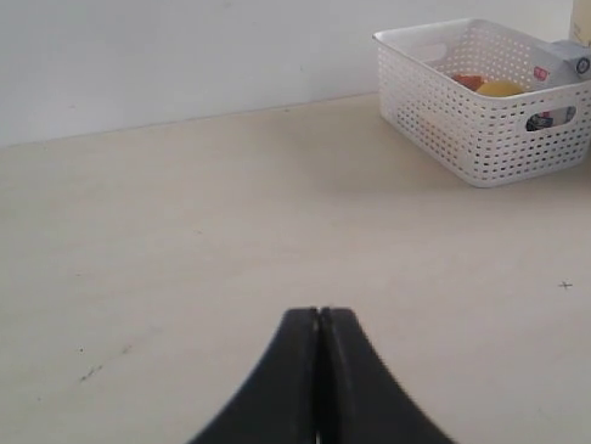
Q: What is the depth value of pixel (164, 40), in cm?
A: approximately 62.9 centimeters
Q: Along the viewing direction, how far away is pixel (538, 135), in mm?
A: approximately 517 millimeters
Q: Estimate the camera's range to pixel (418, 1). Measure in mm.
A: approximately 687 millimeters
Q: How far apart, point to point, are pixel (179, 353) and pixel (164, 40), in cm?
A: approximately 37.2 centimeters
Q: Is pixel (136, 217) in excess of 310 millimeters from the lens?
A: yep
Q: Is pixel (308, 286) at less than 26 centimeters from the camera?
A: nope
